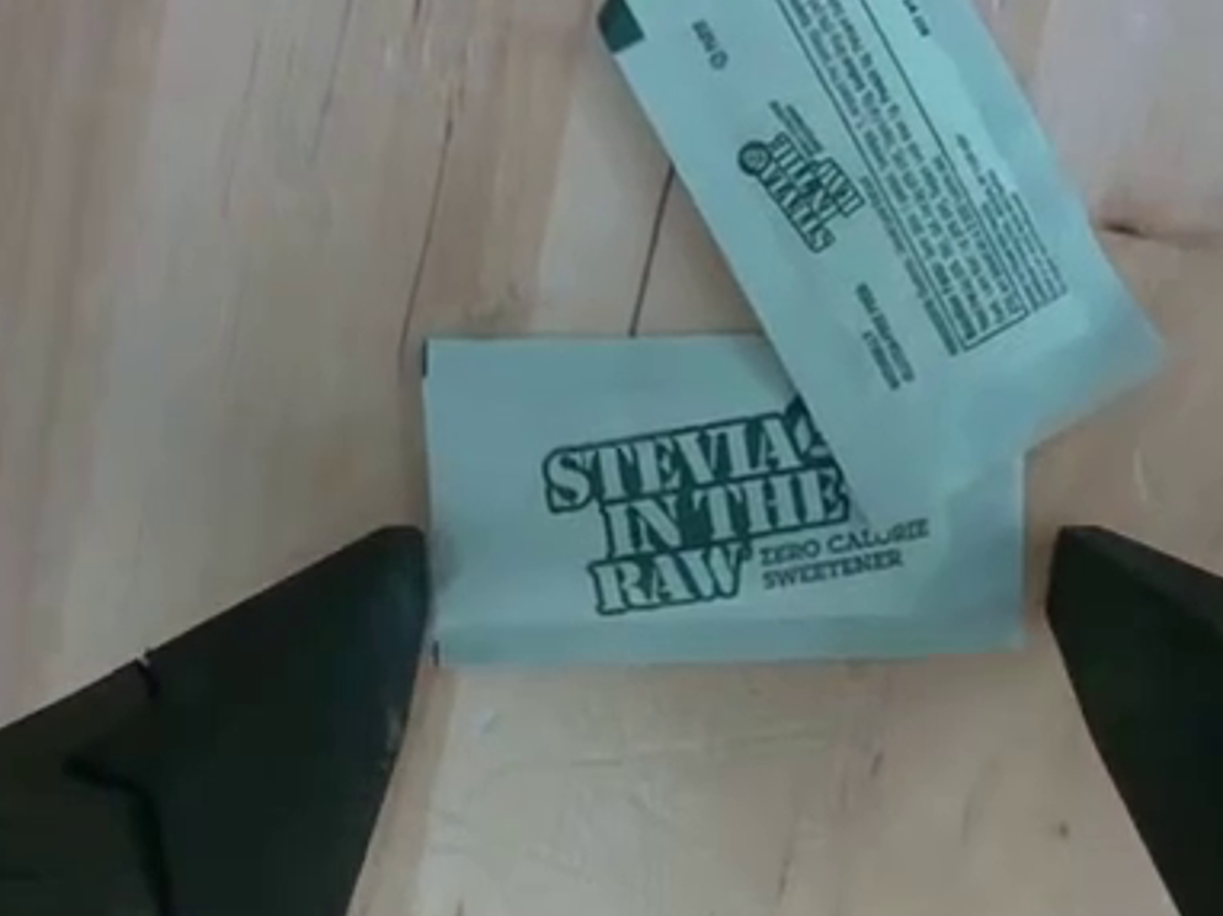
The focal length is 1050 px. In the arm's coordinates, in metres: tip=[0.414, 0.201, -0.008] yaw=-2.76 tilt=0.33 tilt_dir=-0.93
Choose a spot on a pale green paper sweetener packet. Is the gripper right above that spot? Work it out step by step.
Pale green paper sweetener packet: pixel (654, 536)
Spot straight below the gripper: (762, 583)
Gap right in the picture ≈ -0.011 m
Gap up in the picture ≈ 0.004 m
Picture right, in the arm's axes = (cos(yaw), sin(yaw)) = (cos(-2.76), sin(-2.76)) = (-0.928, -0.372)
Picture up, in the arm's axes = (-sin(yaw), cos(yaw)) = (0.372, -0.928)
Move = gap right * picture right + gap up * picture up = -0.011 * (-0.928, -0.372) + 0.004 * (0.372, -0.928) = (0.012, 0.000) m
Goal = tip + move = (0.414, 0.201) + (0.012, 0.000) = (0.426, 0.201) m
Length of the move = sqrt(0.012^2 + 0.000^2) = 0.012 m
Lined up (within 0.02 m)? 0.012 < 0.02, so yes
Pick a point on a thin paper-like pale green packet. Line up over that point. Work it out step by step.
Thin paper-like pale green packet: pixel (795, 36)
Spot straight below the gripper: (762, 583)
Gap right in the picture ≈ 0.003 m
Gap up in the picture ≈ 0.057 m
Picture right, in the arm's axes = (cos(yaw), sin(yaw)) = (cos(-2.76), sin(-2.76)) = (-0.928, -0.372)
Picture up, in the arm's axes = (-sin(yaw), cos(yaw)) = (0.372, -0.928)
Move = gap right * picture right + gap up * picture up = 0.003 * (-0.928, -0.372) + 0.057 * (0.372, -0.928) = (0.018, -0.054) m
Goal = tip + move = (0.414, 0.201) + (0.018, -0.054) = (0.432, 0.147) m
Length of the move = sqrt(0.018^2 + (-0.054)^2) = 0.057 m
Already lined up (within 0.02 m)? 0.057 >= 0.02, so no
